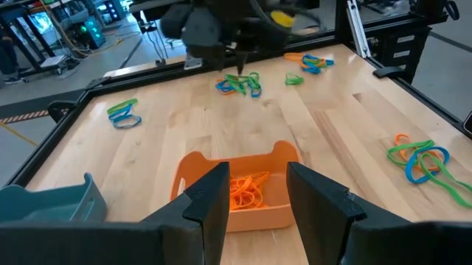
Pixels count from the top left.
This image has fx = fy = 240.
Which border of the image, right or left, is nearer to the turquoise basket at (x=56, y=206)?
left
Ignoring the half of the frame that the part of the turquoise basket at (x=56, y=206) is missing from, which half remains to look at, left or right?
left
